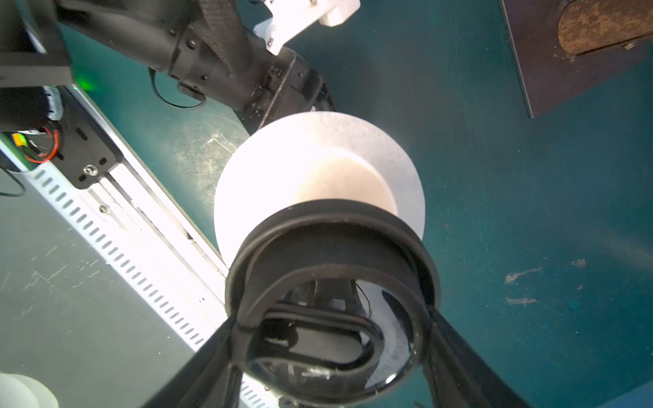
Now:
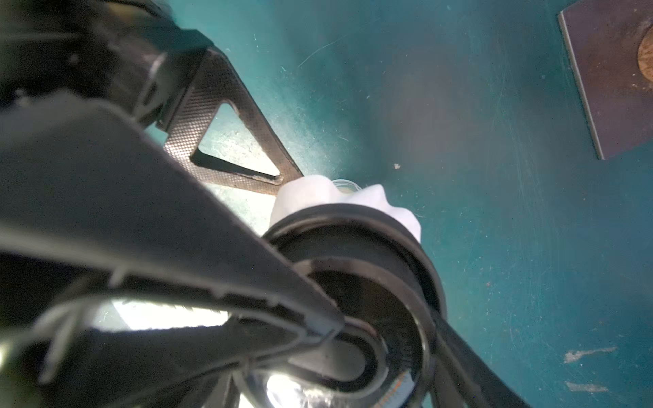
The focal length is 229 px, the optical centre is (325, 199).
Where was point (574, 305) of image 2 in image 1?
[512, 238]
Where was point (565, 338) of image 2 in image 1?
[505, 264]
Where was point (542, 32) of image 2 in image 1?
[486, 10]
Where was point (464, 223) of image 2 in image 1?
[427, 176]
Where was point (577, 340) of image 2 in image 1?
[514, 265]
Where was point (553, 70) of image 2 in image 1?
[494, 43]
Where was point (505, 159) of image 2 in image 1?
[458, 121]
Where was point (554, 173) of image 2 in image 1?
[496, 131]
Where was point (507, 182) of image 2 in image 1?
[460, 140]
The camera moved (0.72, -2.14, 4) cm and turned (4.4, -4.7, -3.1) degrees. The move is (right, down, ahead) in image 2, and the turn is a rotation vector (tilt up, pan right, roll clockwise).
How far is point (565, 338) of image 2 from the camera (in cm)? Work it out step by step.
Match in image 1: (505, 264)
Lens distortion: small, but non-square pixels can throw off triangulation
Estimated depth ≈ 26.6 cm
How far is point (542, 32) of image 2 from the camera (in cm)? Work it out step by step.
Match in image 1: (486, 10)
Lens distortion: small, but non-square pixels can throw off triangulation
Estimated depth ≈ 21.9 cm
